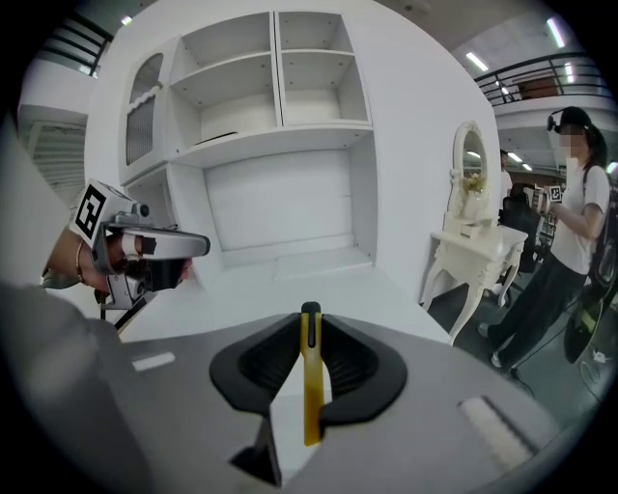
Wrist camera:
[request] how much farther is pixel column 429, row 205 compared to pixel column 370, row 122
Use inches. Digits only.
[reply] 15.7
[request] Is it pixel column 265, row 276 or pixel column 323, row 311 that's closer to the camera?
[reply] pixel column 323, row 311
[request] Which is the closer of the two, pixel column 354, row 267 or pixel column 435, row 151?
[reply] pixel column 354, row 267
